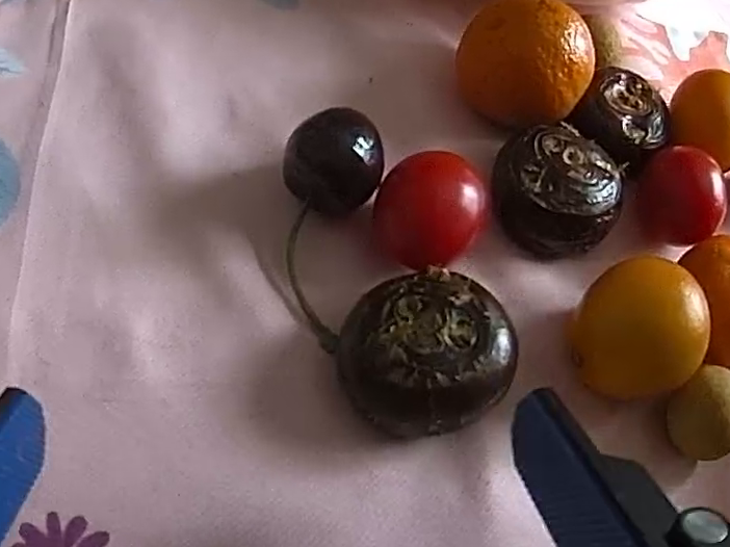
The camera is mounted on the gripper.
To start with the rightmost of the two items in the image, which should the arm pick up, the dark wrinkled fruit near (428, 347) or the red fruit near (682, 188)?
The red fruit.
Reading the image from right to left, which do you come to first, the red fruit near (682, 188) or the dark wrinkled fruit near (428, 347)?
The red fruit.
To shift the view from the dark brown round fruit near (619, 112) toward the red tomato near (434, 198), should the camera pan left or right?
Left.
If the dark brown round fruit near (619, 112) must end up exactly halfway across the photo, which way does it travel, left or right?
Left.
